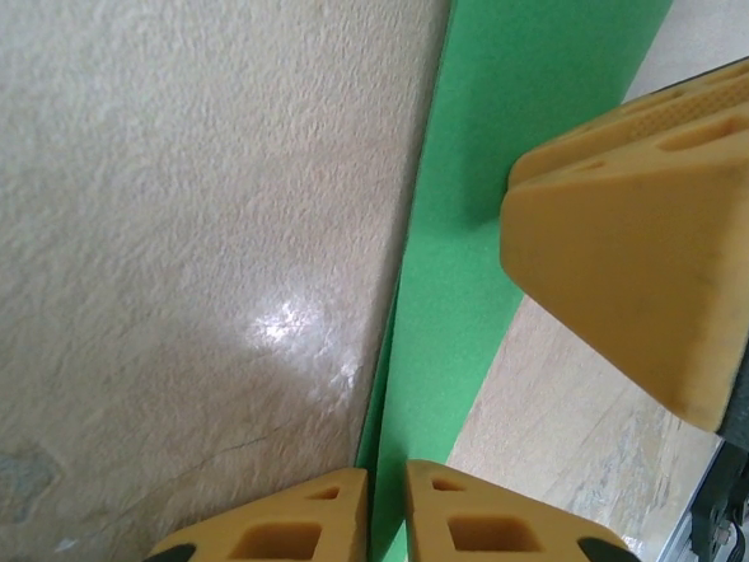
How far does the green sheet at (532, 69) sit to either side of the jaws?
Right by 2.9 cm.
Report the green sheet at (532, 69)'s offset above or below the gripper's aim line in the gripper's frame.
Up by 7.1 cm.
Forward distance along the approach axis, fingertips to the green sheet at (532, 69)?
About 3.4 cm.
